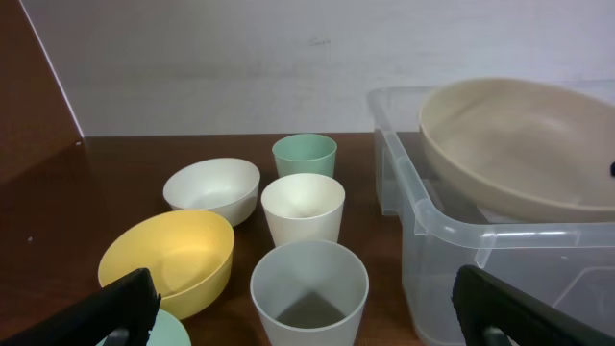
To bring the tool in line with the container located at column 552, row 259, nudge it right.
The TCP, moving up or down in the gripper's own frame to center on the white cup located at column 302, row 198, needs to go 97 mm down.
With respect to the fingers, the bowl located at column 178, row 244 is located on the left.
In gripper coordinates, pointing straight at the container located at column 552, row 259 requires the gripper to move down.
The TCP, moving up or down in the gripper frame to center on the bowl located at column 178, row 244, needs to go 148 mm down.
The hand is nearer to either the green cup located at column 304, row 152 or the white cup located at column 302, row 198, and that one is the white cup.
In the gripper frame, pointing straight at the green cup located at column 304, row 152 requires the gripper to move down.
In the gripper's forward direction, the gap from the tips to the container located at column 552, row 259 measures 70 mm.
